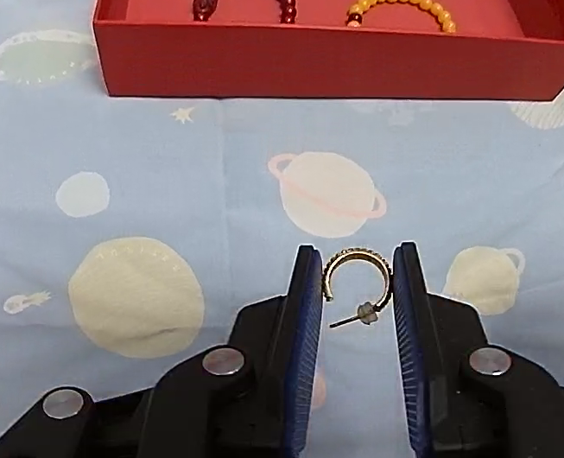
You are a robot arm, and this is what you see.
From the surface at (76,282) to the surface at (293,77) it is 12.9 cm.
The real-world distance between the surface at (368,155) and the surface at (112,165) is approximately 11.5 cm.
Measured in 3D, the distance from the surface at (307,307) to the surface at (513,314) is 14.9 cm.
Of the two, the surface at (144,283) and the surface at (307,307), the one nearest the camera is the surface at (307,307).
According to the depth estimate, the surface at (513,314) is 21.6 cm from the camera.
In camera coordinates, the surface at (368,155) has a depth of 24.0 cm.
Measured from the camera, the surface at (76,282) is 20.3 cm away.
